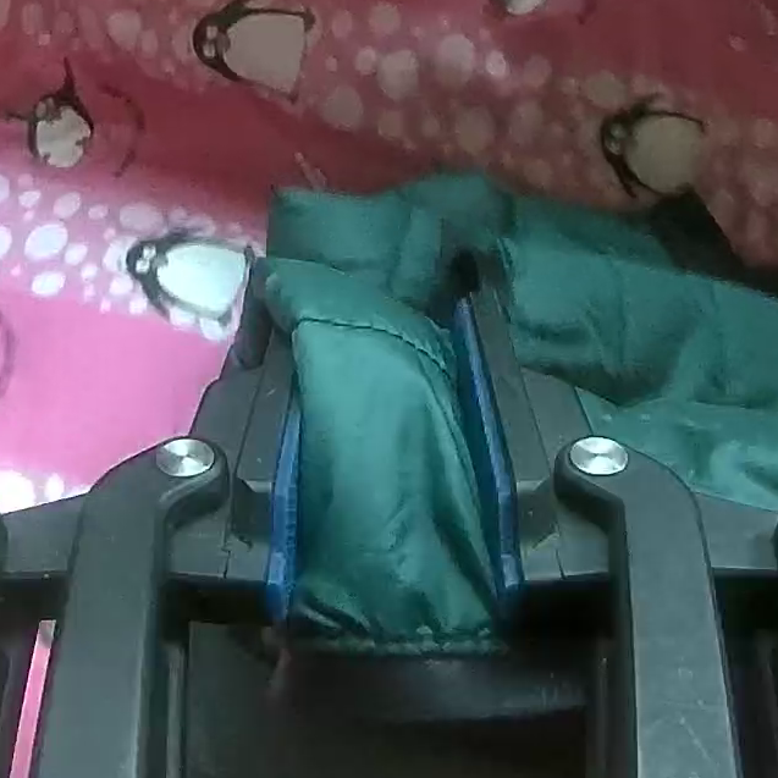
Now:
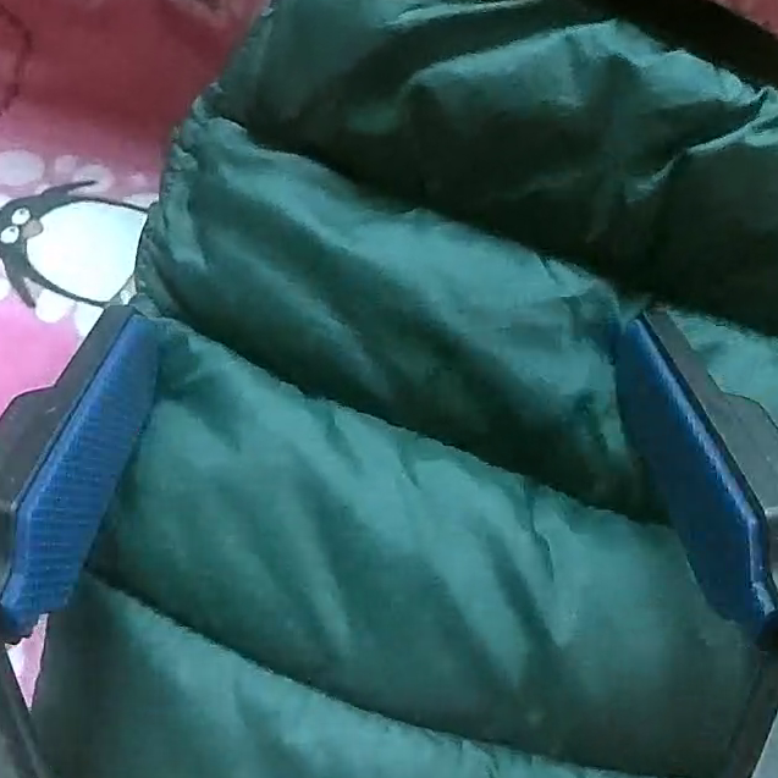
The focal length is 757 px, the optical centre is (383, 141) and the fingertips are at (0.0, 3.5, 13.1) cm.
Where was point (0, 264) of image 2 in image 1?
[138, 286]
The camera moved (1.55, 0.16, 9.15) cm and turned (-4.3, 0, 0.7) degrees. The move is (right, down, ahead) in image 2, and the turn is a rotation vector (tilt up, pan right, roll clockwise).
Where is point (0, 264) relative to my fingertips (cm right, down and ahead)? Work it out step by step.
Match in image 1: (138, 286)
Lens distortion: too large to triangulate
Depth ≈ 20.3 cm
Right of the camera ≈ -11.4 cm
Down from the camera ≈ 3.7 cm
From the fingertips = (right, down, depth) - fingertips = (-11.4, 3.7, 20.3) - (0.0, 3.5, 13.1) = (-11.4, 0.2, 7.2) cm
Is that point where the fingertips would close? no
